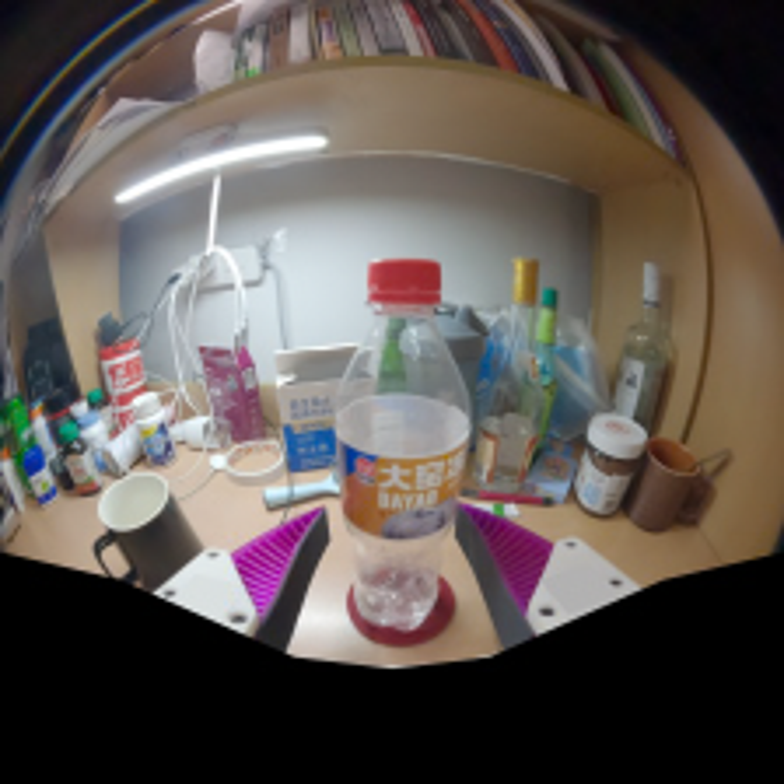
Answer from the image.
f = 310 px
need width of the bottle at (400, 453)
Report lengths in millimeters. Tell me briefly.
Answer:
55 mm or so.
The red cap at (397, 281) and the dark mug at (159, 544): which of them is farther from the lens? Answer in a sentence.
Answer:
That's the dark mug.
